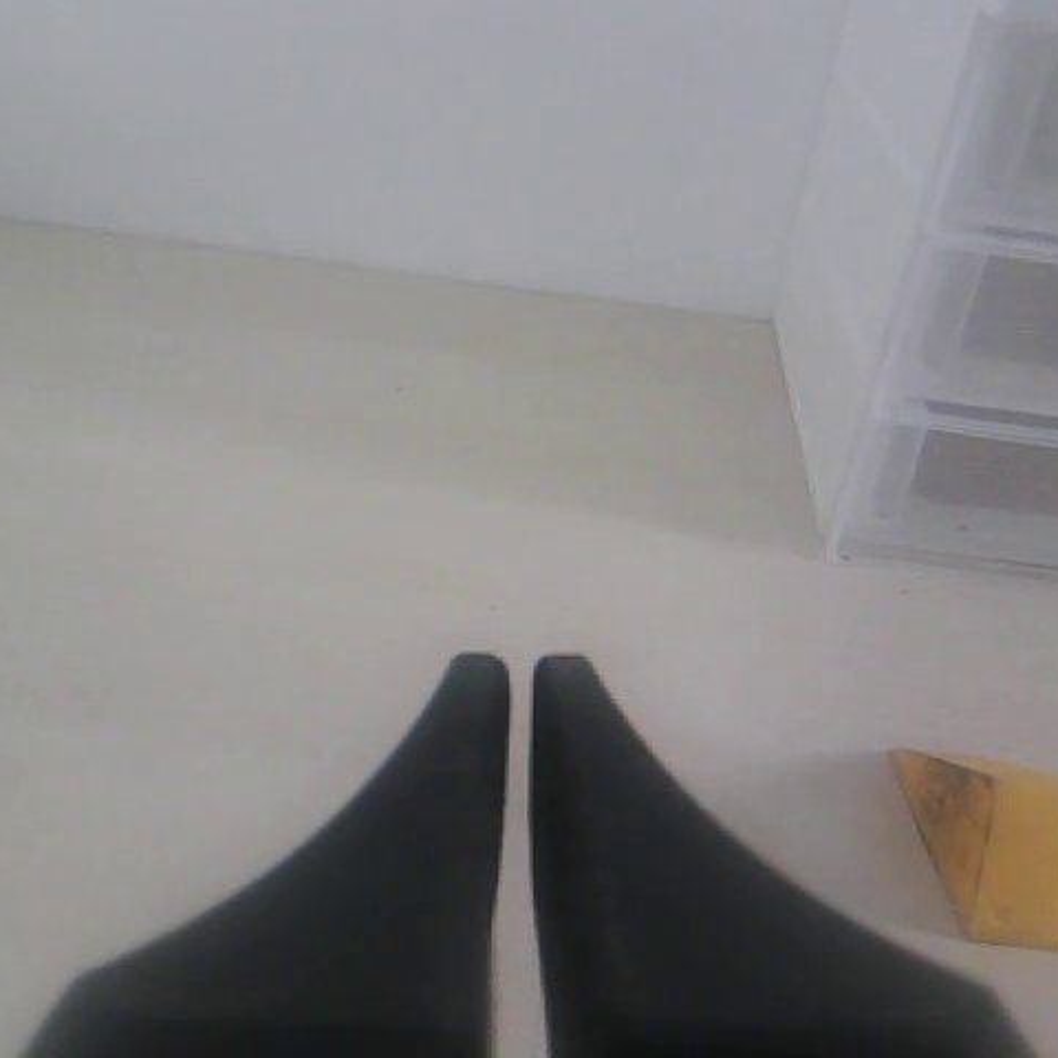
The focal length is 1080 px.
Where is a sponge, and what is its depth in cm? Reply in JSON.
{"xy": [1003, 843], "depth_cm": 30.9}
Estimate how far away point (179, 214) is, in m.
0.687
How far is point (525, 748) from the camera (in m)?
0.102
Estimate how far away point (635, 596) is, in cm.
44.2
